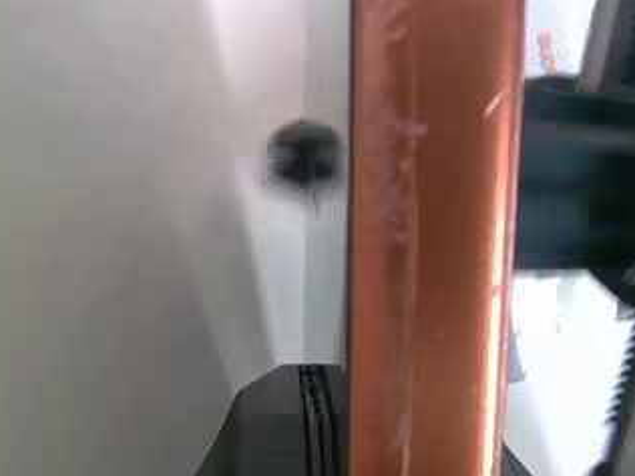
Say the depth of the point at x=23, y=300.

106 millimeters

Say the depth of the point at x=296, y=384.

79 millimeters

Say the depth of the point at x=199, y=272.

149 millimeters

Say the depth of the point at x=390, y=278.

57 millimeters

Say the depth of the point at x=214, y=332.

150 millimeters

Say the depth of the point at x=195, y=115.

160 millimeters

